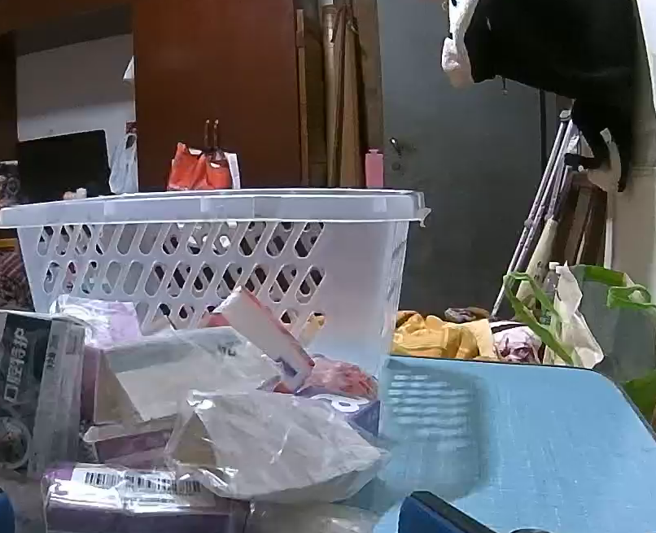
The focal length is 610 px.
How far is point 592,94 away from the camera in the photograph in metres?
1.26

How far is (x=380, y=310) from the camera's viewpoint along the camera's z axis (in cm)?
36.1

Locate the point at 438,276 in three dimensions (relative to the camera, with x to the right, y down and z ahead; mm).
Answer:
(520, 37, 2832)

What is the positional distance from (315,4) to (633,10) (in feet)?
6.11

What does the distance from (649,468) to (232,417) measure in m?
0.24

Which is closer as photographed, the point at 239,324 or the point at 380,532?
the point at 380,532

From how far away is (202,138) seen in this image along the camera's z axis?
263.4 centimetres

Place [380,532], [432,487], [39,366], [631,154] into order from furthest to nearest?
[631,154], [432,487], [380,532], [39,366]

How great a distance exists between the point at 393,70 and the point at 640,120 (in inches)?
63.80

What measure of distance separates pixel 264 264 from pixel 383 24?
2.66m

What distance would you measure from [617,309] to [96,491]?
828 mm

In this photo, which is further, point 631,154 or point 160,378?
point 631,154

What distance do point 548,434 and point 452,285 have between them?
8.321 feet

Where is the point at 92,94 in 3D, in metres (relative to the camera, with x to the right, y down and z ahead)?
(-1.273, -0.999, 3.138)

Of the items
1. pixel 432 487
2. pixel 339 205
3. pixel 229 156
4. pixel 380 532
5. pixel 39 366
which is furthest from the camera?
pixel 229 156

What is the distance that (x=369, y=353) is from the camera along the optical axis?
36.8 centimetres

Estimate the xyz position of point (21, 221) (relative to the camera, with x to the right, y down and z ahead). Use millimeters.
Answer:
(-200, -34, 365)

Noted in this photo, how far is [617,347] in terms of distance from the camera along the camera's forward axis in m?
0.80

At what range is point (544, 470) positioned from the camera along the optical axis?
11.24 inches

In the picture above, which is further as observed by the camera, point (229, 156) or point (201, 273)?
point (229, 156)

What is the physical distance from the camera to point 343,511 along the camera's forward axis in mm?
191

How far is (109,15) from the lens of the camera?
8.928 ft

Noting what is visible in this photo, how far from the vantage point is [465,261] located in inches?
110.44
